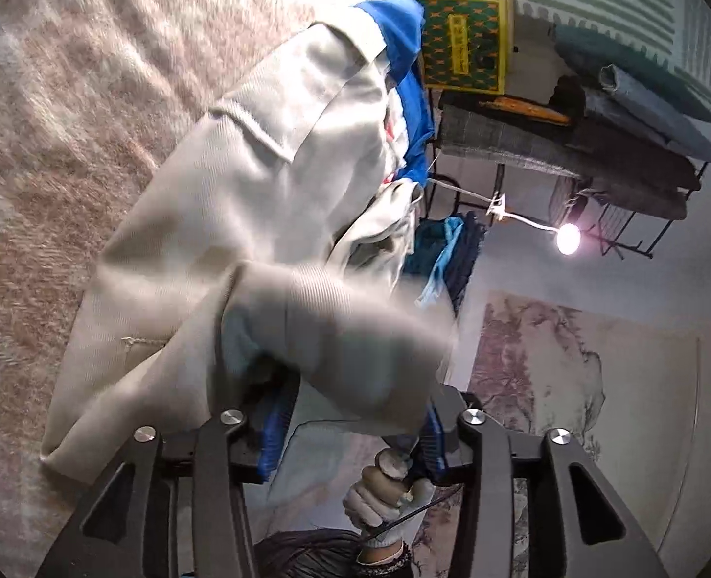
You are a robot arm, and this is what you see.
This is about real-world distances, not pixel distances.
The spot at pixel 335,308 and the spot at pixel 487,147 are 89.5 cm apart.
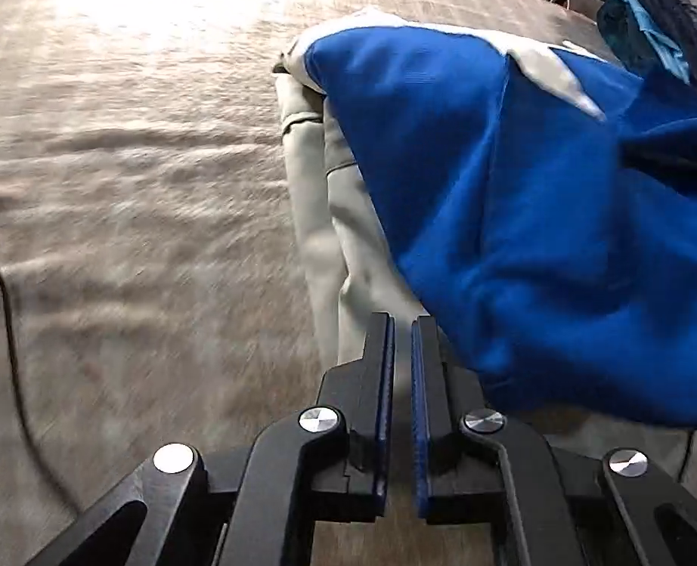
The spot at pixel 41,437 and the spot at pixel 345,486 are 17.0 cm apart.
